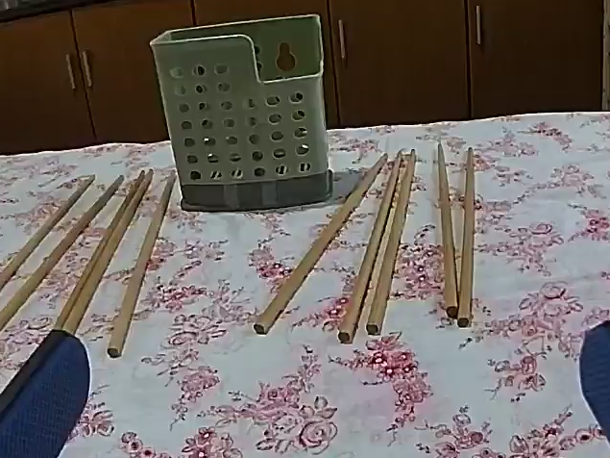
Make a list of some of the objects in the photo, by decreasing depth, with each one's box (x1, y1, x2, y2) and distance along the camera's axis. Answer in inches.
1. green plastic basket: [152, 15, 332, 211], 18.0 in
2. wooden chopstick: [57, 169, 152, 335], 14.2 in

